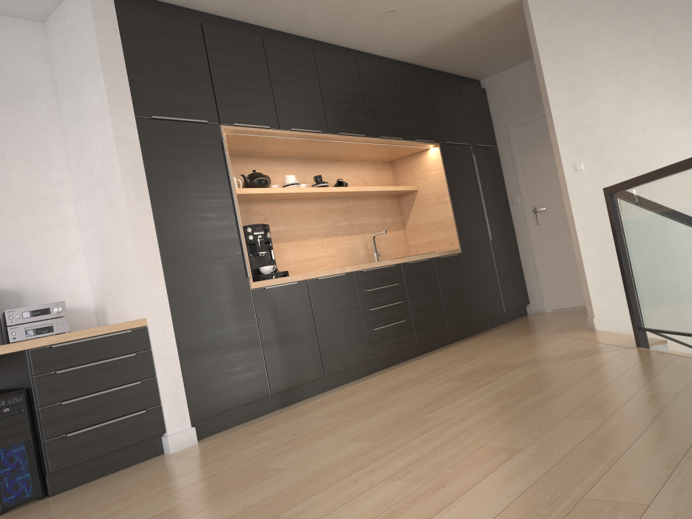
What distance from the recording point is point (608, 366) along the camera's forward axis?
330 cm

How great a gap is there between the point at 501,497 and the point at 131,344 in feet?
7.08

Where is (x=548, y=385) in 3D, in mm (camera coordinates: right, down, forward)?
(1058, 659, 3132)

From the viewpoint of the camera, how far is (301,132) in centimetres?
446

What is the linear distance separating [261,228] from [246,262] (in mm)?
390

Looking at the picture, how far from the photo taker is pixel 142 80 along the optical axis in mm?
3538

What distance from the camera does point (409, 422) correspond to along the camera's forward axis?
2935 millimetres

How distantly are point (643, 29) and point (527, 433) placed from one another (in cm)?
385

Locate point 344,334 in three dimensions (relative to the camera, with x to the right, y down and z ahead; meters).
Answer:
(-0.01, 0.55, 4.42)

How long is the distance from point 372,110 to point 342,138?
20.7 inches

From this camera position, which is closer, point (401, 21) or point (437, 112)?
point (401, 21)

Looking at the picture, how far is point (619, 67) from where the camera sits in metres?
4.75

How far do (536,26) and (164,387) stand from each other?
3.85m

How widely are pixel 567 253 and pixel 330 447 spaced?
14.5ft

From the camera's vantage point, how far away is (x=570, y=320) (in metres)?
5.50

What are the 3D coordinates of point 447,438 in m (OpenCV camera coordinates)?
(0.43, 0.76, 2.53)

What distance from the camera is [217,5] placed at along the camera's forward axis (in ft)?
13.1

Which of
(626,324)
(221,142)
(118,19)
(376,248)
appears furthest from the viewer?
(376,248)

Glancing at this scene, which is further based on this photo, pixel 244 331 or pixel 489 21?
pixel 489 21

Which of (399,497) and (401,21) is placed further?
(401,21)

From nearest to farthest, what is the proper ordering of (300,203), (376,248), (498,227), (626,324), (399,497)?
(399,497)
(626,324)
(300,203)
(376,248)
(498,227)

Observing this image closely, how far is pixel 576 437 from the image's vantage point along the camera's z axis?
2.23 meters

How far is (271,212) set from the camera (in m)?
4.89
